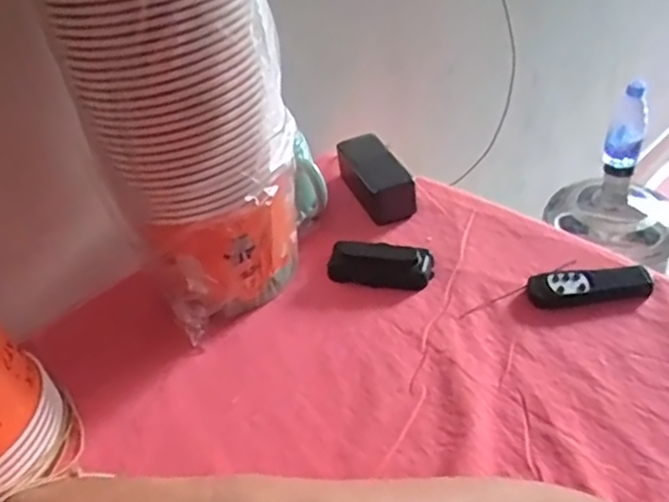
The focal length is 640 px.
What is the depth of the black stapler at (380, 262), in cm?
66.4
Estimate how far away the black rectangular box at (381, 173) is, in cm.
78.0
